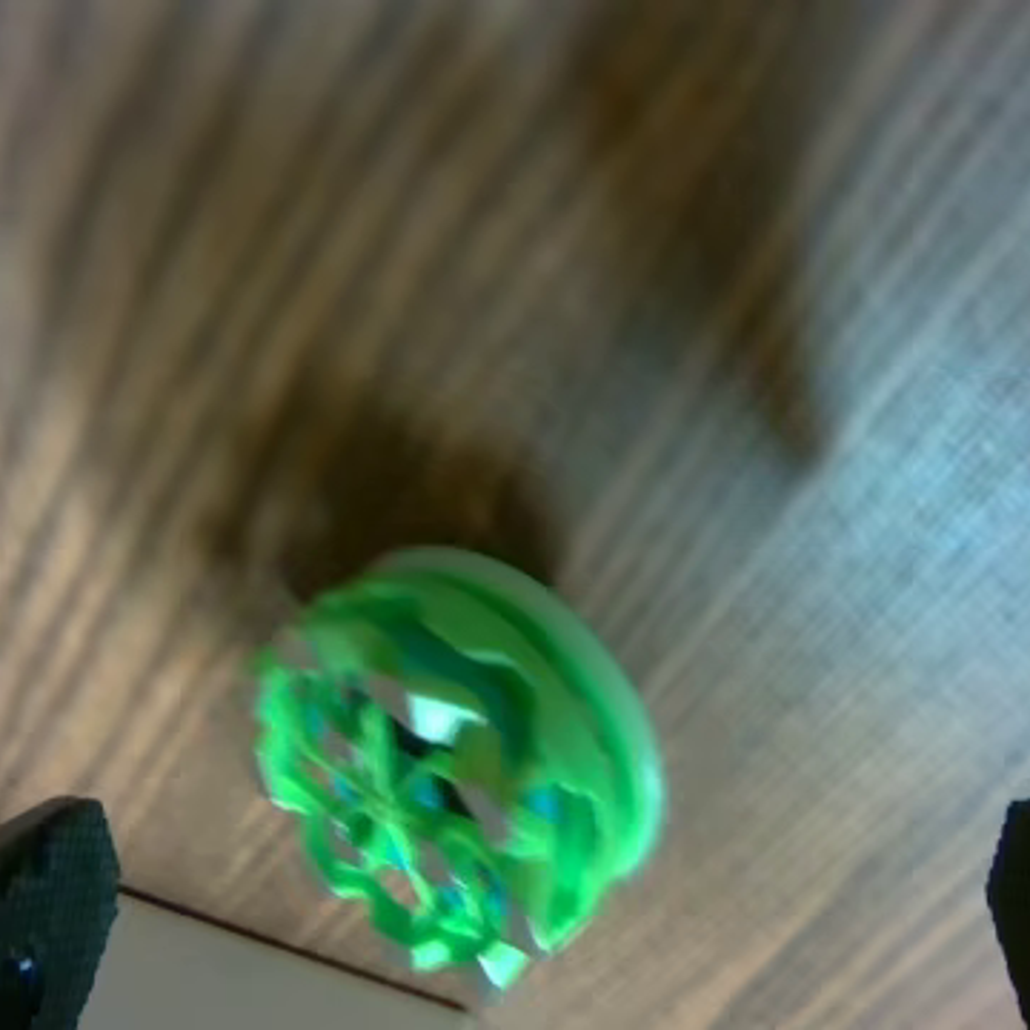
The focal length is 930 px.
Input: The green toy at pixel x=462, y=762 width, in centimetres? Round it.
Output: 5
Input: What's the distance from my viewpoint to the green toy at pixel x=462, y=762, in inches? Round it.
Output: 4
